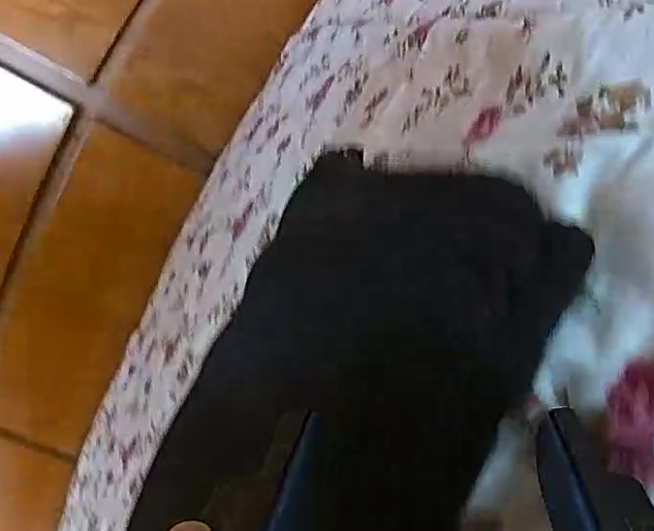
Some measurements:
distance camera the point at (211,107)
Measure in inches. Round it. approx. 22 inches
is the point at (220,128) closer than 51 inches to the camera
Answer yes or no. yes
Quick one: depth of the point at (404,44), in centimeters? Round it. approx. 30 centimeters
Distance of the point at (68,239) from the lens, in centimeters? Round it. approx. 57 centimeters
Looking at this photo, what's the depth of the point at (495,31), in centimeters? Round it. approx. 22 centimeters
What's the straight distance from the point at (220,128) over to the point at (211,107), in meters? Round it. approx. 0.02 meters
